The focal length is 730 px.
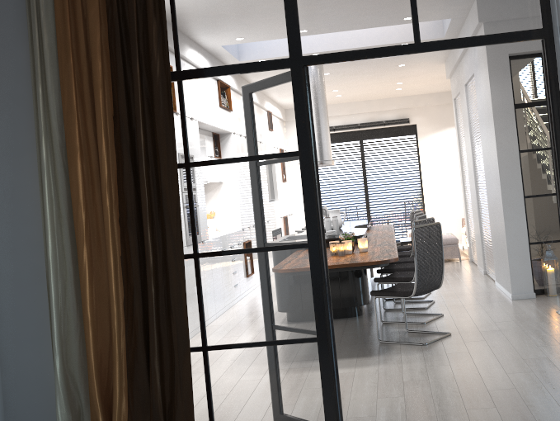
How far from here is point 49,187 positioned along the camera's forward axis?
13.0 feet

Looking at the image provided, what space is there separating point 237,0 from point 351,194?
42.6 ft

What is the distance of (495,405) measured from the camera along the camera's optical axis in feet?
14.5

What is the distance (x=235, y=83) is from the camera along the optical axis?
411 centimetres

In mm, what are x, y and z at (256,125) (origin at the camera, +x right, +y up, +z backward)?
(-129, 480, -4099)

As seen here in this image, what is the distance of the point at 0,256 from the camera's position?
4.11 meters

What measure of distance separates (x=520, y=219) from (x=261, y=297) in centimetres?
471

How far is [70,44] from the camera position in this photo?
3932 mm

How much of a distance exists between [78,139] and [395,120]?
42.3ft

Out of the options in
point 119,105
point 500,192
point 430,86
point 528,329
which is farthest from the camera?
point 430,86

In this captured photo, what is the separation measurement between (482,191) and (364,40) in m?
6.13

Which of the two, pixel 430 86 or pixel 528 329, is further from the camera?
pixel 430 86

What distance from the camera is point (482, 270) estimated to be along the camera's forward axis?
33.9ft

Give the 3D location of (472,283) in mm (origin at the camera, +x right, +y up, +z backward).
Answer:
(2519, -956, -9524)

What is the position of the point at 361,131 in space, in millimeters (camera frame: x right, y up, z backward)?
(1868, 1802, -16579)

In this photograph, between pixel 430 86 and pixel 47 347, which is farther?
pixel 430 86

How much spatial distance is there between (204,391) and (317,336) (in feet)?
2.35

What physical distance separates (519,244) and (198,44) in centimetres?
508

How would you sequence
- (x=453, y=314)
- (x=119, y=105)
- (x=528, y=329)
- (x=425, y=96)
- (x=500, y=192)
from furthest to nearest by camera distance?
(x=425, y=96)
(x=500, y=192)
(x=453, y=314)
(x=528, y=329)
(x=119, y=105)

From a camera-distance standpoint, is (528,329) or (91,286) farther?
(528,329)

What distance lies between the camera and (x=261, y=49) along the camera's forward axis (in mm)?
4083

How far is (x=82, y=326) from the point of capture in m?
4.00

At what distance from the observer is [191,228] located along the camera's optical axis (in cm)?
417
